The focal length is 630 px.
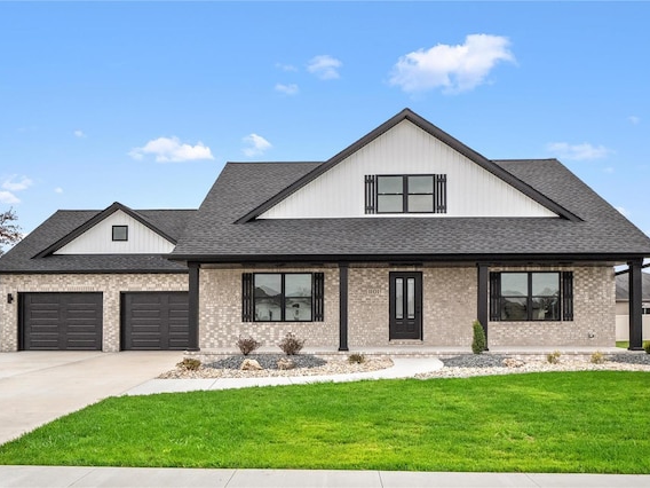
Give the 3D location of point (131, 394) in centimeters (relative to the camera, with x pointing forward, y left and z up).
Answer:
(1156, 359, -278)

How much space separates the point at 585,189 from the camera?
74.0ft

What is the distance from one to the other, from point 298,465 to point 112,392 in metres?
6.62

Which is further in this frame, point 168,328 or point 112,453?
point 168,328

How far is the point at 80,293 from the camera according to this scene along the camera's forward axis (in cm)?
2242

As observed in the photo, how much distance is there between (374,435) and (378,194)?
42.1 feet

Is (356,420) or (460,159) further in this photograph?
(460,159)

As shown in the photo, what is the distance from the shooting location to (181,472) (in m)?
6.45

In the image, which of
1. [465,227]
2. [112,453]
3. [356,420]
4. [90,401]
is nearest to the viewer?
[112,453]

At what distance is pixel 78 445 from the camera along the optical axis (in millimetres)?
7524

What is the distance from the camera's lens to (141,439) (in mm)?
7781

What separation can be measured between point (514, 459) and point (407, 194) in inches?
540

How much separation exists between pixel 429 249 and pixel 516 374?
489 cm

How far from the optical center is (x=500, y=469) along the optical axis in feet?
21.5

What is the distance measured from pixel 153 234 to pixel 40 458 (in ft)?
55.1

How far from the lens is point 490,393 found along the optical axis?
11159 mm

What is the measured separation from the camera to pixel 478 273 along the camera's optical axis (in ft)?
58.4

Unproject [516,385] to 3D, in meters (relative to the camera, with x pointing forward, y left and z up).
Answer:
(12.10, -3.70, -2.73)

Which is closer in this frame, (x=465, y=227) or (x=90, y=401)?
(x=90, y=401)

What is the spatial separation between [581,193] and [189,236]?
13723mm

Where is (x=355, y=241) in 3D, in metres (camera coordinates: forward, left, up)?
(18.39, -0.89, 0.08)

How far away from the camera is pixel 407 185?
20041 mm

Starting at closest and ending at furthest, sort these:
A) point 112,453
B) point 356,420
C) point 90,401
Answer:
1. point 112,453
2. point 356,420
3. point 90,401
